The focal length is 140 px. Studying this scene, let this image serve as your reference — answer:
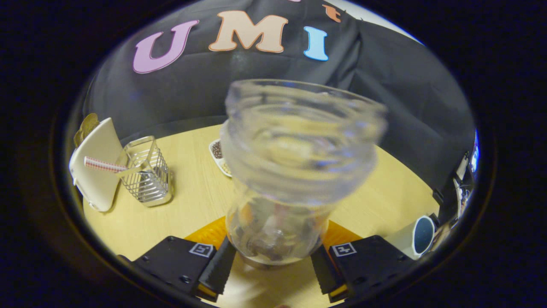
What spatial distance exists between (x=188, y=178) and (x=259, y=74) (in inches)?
21.40

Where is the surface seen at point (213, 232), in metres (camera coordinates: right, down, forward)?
(-0.052, 0.069, 0.093)

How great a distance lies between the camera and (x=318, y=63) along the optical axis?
0.576m

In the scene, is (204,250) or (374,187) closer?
(204,250)

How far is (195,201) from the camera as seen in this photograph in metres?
0.209

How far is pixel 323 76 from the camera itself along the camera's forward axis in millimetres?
647

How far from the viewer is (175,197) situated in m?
0.201

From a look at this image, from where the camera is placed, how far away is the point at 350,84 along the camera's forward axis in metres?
0.758

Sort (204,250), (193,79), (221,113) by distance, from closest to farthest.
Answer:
(204,250) → (193,79) → (221,113)

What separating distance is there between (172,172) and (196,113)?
35.4 cm

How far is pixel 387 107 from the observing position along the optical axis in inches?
24.00

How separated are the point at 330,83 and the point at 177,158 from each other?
0.892m

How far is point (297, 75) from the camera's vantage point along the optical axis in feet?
1.906

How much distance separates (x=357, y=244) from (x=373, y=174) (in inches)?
13.52

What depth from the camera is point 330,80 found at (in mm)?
684

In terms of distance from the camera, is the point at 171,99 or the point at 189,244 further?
the point at 171,99

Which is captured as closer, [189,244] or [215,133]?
[189,244]

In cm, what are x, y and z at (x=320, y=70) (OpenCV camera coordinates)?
(24.8, -57.8, 61.5)

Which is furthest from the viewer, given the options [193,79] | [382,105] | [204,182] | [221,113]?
[382,105]

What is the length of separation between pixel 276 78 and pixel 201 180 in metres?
0.586

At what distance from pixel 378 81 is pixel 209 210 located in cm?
109.0

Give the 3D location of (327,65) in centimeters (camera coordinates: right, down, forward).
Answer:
(29.8, -63.5, 60.7)

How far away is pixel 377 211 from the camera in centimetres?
21.8
